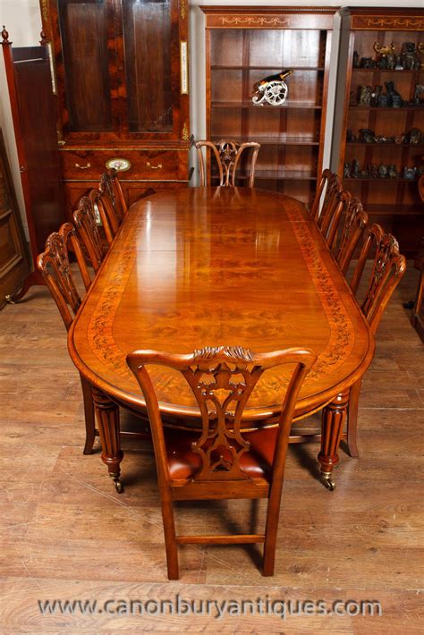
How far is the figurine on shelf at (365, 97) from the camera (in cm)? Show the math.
Edges: (364, 85), (364, 106)
Physical size ≈ 14.9 cm
Size in the image = 106 − 85 = 21 px
Focal length ≈ 610 px
Depth = focal length × physical size ÷ size in the image = 610 × 14.9 ÷ 21 = 432.8 cm
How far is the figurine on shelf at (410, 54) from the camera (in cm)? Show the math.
Edges: (411, 41), (411, 70)
Physical size ≈ 20.0 cm
Size in the image = 70 − 41 = 29 px
Depth = focal length × physical size ÷ size in the image = 610 × 20.0 ÷ 29 = 420.7 cm
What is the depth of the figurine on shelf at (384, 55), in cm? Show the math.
Edges: (391, 42), (391, 69)
Physical size ≈ 18.8 cm
Size in the image = 69 − 42 = 27 px
Depth = focal length × physical size ÷ size in the image = 610 × 18.8 ÷ 27 = 424.7 cm
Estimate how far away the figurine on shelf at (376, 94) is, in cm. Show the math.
Edges: (378, 85), (376, 106)
Physical size ≈ 15.3 cm
Size in the image = √((378 − 376)² + (106 − 85)²) = 21 px
Depth = focal length × physical size ÷ size in the image = 610 × 15.3 ÷ 21 = 444.4 cm
